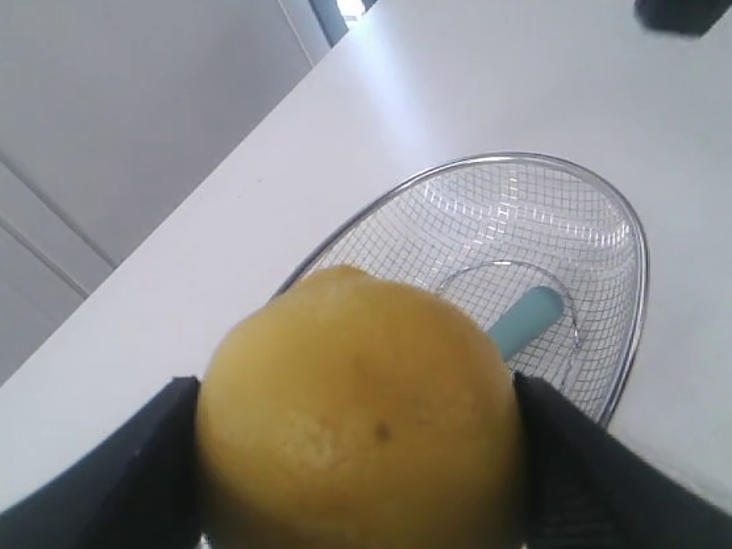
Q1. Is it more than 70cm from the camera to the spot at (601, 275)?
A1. No

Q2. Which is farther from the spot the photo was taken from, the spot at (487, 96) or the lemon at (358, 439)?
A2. spot at (487, 96)

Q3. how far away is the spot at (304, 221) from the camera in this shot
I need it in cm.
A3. 56.8

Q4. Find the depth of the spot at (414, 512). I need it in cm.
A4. 8.9

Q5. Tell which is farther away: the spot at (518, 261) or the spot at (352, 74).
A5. spot at (352, 74)

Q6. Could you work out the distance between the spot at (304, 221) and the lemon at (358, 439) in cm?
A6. 48.7

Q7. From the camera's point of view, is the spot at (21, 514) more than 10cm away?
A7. No

